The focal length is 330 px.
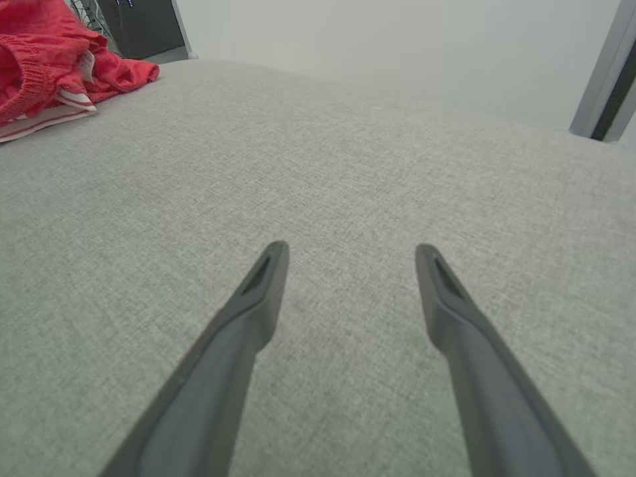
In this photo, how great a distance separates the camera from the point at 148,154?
24.7 centimetres

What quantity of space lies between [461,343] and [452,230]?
0.309 feet

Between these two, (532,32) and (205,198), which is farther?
(532,32)

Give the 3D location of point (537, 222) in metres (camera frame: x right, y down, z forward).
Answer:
(0.111, -0.008, 0.152)

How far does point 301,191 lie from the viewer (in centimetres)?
19.1

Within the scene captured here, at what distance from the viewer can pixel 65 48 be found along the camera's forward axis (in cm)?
30.4

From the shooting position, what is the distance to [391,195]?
180mm

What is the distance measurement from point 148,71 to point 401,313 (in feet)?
1.36

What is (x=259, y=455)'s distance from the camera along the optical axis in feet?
0.32

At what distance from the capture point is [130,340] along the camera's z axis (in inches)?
5.25

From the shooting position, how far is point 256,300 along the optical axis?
8.3 centimetres

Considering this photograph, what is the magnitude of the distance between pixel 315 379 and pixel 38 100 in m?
0.34

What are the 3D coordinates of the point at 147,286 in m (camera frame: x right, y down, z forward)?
(-0.075, 0.021, 0.152)

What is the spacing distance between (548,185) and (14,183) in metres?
0.35

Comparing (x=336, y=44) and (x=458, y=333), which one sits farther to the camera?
(x=336, y=44)

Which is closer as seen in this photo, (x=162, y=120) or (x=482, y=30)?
(x=162, y=120)

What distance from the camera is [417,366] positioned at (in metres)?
0.11

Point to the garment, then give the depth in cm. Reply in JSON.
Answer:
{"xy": [7, 73], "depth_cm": 29.2}
